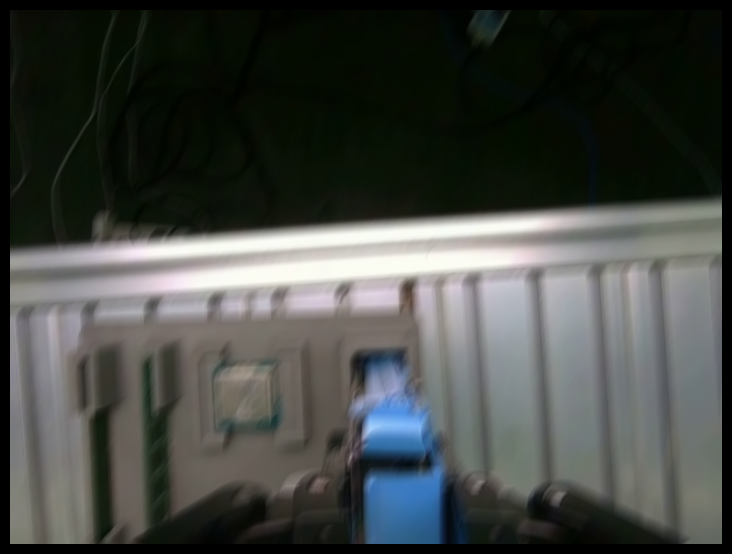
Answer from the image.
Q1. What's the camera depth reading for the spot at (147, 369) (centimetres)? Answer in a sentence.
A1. The camera is 24.5 cm from the spot at (147, 369).

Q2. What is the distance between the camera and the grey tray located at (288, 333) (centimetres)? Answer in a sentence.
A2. It's about 26.7 cm away.

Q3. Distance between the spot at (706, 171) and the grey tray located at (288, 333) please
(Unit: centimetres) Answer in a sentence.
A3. My estimate is 130.9 cm.

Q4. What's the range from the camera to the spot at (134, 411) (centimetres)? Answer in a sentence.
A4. It's about 26.6 cm away.

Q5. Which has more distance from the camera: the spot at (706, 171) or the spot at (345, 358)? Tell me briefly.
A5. Probably the spot at (706, 171).

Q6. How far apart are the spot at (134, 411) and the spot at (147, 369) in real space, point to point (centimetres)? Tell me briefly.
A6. ~4.1 cm

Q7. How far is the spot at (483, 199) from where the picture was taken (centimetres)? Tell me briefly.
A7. 111.7 cm from the camera.

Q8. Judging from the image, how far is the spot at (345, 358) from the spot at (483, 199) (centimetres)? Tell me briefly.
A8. Around 96.6 cm.

